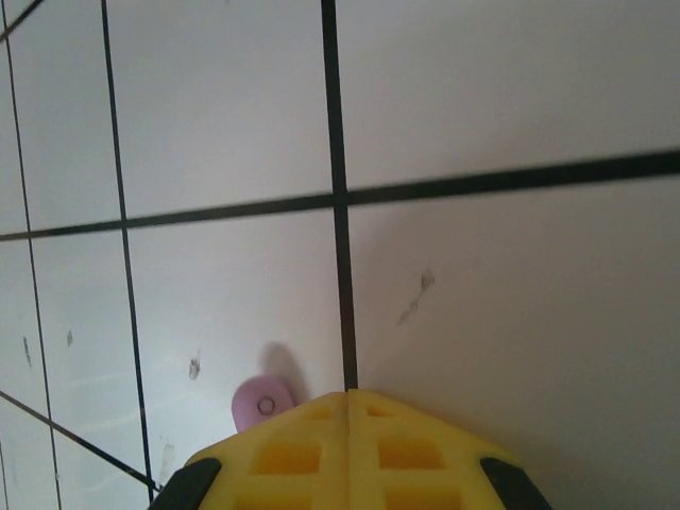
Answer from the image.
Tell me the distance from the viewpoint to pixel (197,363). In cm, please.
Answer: It's about 13.5 centimeters away.
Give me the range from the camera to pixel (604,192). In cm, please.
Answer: The depth is 6.5 centimeters.
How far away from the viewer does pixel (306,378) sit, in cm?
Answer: That's 10.7 centimeters.
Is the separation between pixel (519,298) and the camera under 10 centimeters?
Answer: Yes
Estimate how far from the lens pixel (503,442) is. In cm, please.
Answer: About 7.8 centimeters from the camera.
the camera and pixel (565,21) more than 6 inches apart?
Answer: No
